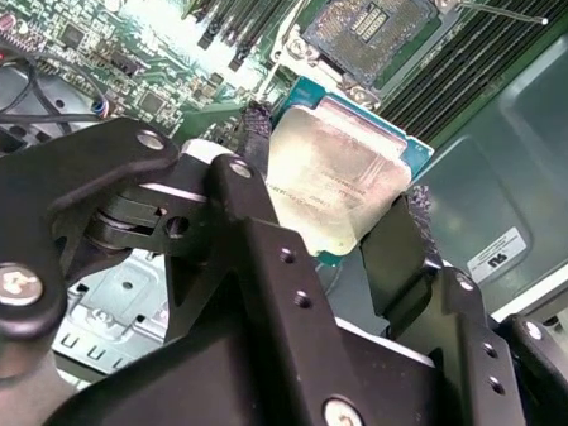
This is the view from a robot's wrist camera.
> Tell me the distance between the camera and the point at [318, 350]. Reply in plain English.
From the viewpoint of this photo, the point at [318, 350] is 7.0cm away.
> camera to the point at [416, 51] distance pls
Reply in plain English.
Relative to the camera, the point at [416, 51] sits at a depth of 29.0cm.
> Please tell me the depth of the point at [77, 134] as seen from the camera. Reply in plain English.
The estimated depth of the point at [77, 134] from the camera is 9.5cm.
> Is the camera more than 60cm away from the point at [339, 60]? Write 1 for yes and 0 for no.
0
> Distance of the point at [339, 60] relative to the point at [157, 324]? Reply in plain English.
The point at [157, 324] and the point at [339, 60] are 19.7cm apart.
